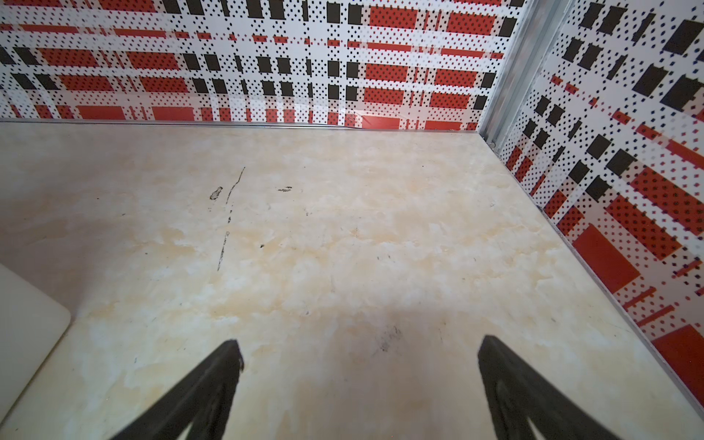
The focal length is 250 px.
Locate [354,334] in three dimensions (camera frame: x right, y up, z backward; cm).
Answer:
(0.0, -8.4, -18.8)

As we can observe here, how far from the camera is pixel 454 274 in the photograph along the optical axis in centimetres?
23.0

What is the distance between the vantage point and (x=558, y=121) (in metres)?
0.34

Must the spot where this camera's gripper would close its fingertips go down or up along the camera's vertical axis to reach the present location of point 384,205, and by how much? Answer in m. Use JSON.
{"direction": "up", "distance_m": 0.063}

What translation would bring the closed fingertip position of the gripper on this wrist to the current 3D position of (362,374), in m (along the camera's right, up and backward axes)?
(0.005, -0.052, -0.075)

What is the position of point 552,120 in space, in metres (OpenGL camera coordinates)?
(0.277, 0.124, -0.344)

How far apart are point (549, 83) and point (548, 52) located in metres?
0.04

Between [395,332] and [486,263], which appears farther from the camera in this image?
[486,263]

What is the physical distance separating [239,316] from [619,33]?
45.5cm

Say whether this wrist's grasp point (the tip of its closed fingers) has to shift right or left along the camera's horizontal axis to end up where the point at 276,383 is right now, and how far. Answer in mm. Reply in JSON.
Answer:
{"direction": "left", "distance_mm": 53}

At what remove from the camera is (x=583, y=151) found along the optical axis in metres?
0.30

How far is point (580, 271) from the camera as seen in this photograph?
24.0cm

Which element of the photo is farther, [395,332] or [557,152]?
[557,152]

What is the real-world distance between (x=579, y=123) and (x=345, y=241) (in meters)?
0.33

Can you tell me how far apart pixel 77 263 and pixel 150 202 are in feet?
0.25

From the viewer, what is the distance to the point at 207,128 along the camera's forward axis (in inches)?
15.05

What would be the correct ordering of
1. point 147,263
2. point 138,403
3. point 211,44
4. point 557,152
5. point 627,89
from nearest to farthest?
point 138,403 → point 147,263 → point 627,89 → point 557,152 → point 211,44

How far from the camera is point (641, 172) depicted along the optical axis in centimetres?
24.8

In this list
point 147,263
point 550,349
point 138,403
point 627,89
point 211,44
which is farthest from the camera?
point 211,44

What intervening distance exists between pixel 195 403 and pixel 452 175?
1.101 ft

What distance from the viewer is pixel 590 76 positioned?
0.29 metres

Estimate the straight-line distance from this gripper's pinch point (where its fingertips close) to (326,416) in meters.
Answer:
0.09

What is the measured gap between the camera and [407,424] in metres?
0.15

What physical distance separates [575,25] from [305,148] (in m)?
0.38

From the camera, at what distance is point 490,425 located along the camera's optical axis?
15.5 centimetres

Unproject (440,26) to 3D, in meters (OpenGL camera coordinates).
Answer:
(0.127, 0.261, -0.363)

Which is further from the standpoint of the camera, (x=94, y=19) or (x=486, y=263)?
(x=94, y=19)
